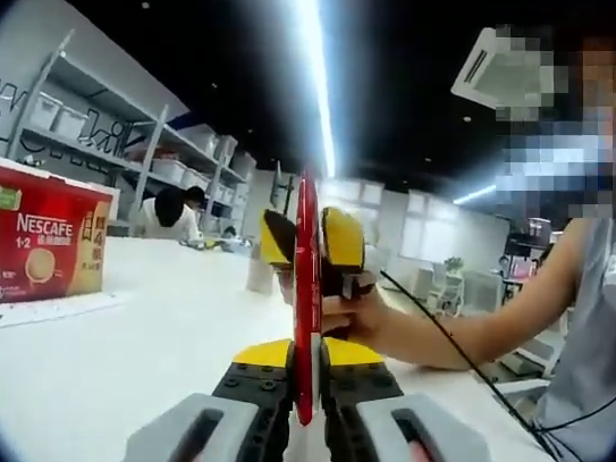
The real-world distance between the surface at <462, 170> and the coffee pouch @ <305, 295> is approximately 14 ft.
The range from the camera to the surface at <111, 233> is 6 ft.
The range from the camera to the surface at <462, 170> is 11 ft.
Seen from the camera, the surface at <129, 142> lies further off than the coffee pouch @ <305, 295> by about 6 ft.
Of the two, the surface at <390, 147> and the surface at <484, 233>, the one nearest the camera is the surface at <390, 147>.
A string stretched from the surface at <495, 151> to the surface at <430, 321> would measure 12 ft.
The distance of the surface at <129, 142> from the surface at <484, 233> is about 21 ft.
